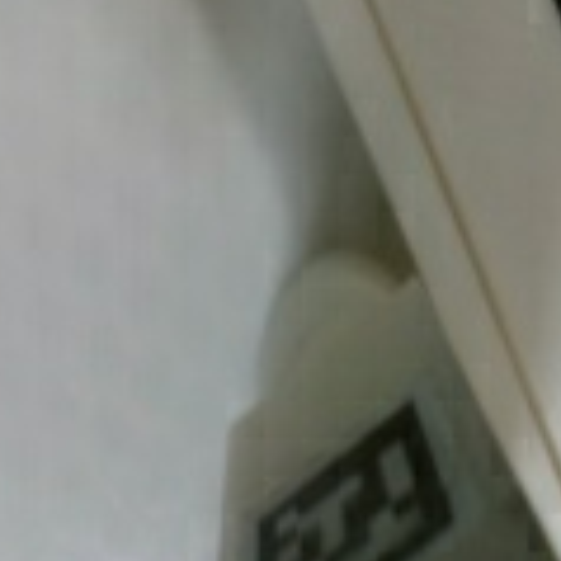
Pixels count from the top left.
- the spot at pixel x=129, y=384 depth estimate: 13.8 centimeters.
- measured depth of the spot at pixel x=157, y=535: 14.2 centimeters.
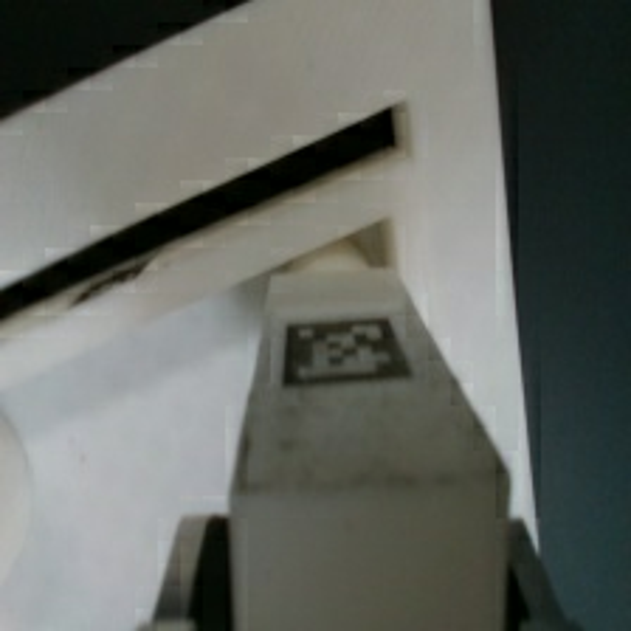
- the spot at pixel x=170, y=156 depth estimate: 10.3 centimeters.
- measured depth of the spot at pixel x=105, y=429: 14.0 centimeters.
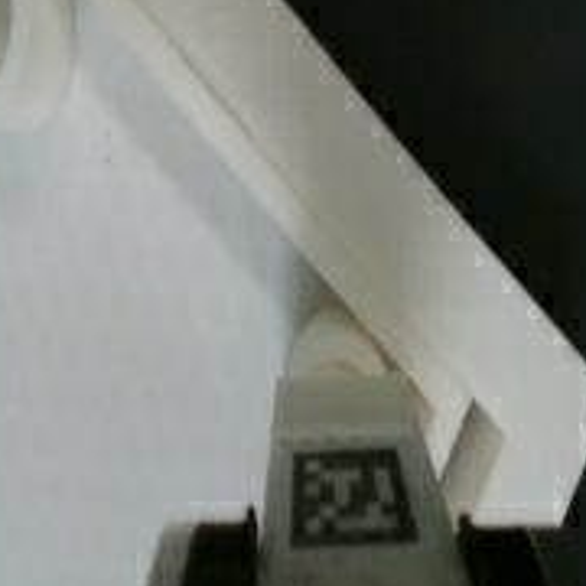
- the spot at pixel x=76, y=467 depth estimate: 17.1 centimeters.
- measured depth of the spot at pixel x=571, y=63: 14.7 centimeters.
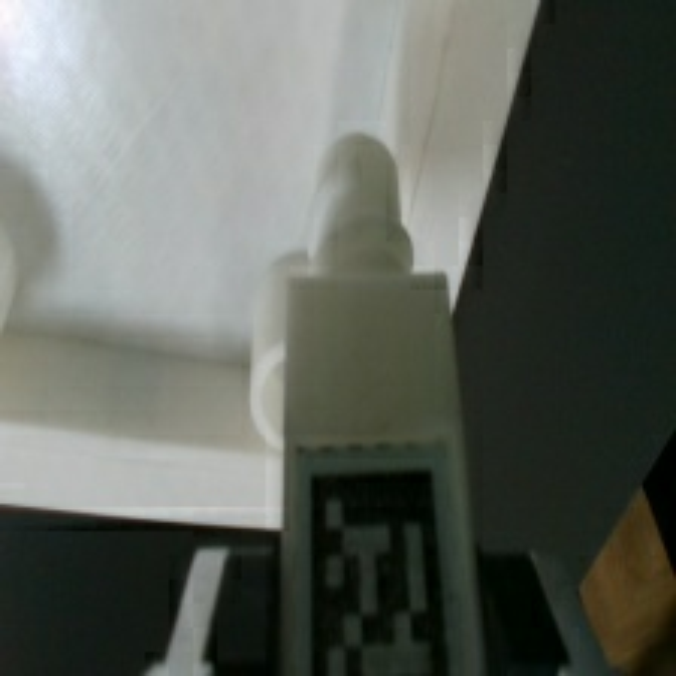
- the spot at pixel x=574, y=553 depth estimate: 27.4 centimeters.
- measured depth of the spot at pixel x=538, y=49: 15.1 centimeters.
